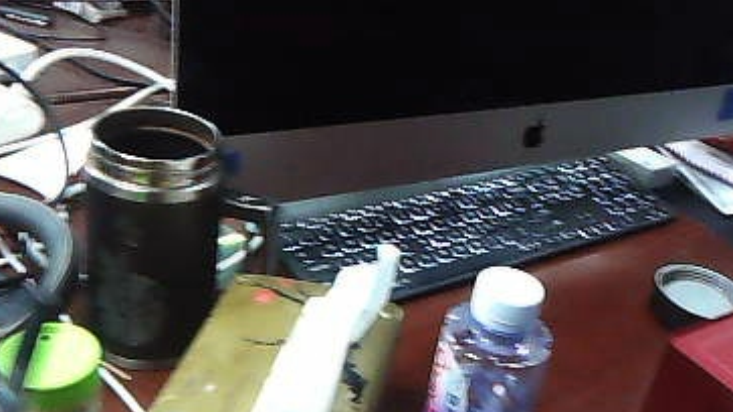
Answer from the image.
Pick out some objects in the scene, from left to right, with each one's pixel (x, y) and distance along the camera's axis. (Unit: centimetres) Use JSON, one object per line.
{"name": "black thermos cup", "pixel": [152, 174], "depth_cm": 54.5}
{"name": "black keyboard", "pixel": [445, 235], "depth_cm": 81.6}

